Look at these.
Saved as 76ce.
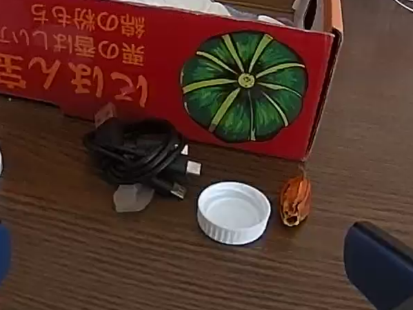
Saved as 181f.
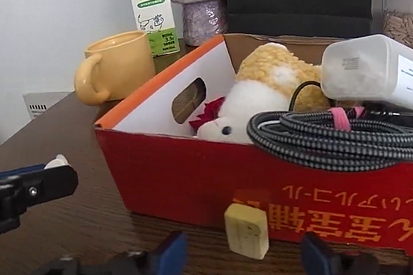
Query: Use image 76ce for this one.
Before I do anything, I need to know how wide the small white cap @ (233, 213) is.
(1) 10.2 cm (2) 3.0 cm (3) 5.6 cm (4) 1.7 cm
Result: 2
